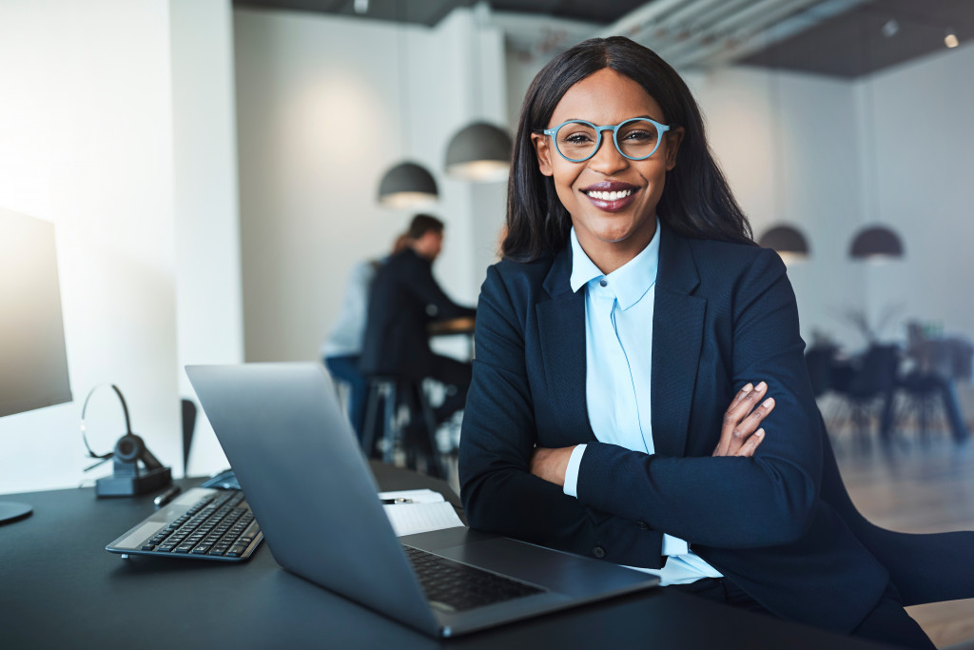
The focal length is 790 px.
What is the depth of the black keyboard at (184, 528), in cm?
106.2
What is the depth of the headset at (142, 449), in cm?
152.9
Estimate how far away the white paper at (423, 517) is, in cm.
112.0
